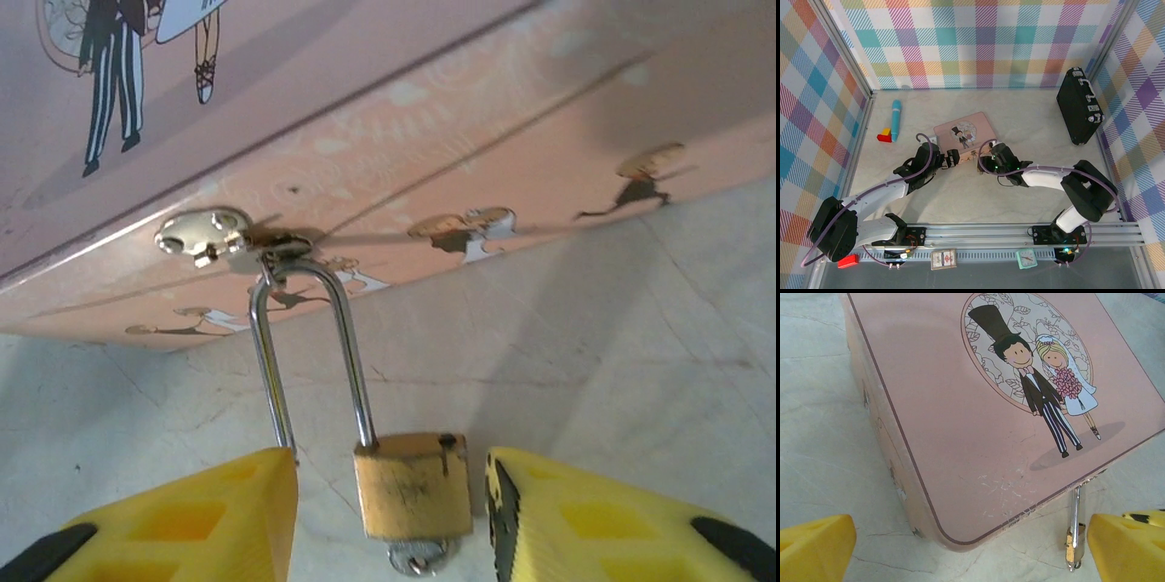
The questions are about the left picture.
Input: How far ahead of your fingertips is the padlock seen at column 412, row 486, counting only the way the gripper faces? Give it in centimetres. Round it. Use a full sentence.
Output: The axial distance from the jaws to the padlock seen at column 412, row 486 is 2 cm.
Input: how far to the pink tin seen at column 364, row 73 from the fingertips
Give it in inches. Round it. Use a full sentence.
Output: The separation between the fingertips and the pink tin seen at column 364, row 73 measures 3 in.
